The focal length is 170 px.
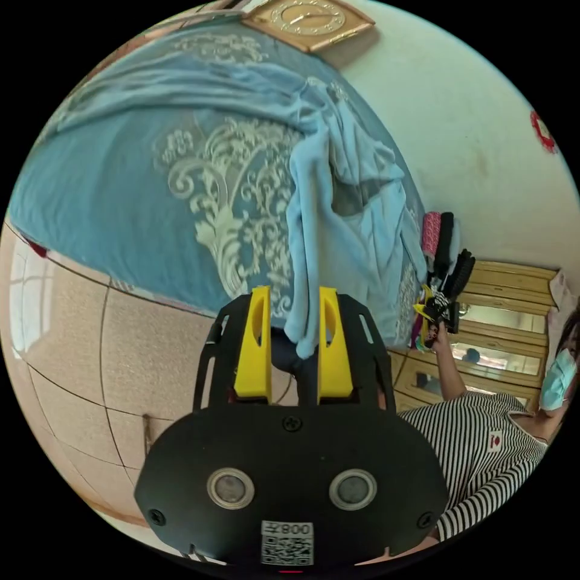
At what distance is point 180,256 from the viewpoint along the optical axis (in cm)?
19.9

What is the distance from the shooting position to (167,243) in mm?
184

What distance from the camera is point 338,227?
0.371m

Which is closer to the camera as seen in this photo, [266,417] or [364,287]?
[266,417]

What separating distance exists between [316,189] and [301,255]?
152 mm

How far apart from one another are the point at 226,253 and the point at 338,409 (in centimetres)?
24.4

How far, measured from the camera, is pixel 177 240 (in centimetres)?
19.2

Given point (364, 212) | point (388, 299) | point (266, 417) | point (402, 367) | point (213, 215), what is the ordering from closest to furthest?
point (266, 417) → point (213, 215) → point (364, 212) → point (388, 299) → point (402, 367)

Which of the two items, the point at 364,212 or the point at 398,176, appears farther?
the point at 398,176

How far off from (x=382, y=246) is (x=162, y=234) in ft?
1.884

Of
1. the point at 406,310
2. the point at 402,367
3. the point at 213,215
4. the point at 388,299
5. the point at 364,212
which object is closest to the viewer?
the point at 213,215

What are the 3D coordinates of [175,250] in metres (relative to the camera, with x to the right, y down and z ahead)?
(-0.159, -0.061, 0.193)

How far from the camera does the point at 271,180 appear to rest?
268 millimetres

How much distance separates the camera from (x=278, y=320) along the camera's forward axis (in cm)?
32.3

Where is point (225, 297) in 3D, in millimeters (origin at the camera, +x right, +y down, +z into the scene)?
(-106, 3, 254)

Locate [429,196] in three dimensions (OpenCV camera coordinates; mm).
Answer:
(1087, -784, 925)

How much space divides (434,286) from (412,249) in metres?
0.478

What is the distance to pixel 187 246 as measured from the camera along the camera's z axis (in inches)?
7.95

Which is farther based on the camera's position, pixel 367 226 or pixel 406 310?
pixel 406 310

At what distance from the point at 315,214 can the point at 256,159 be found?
150 mm

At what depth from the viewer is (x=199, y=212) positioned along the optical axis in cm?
20.5

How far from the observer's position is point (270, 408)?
51 millimetres

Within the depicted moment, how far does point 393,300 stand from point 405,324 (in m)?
0.390
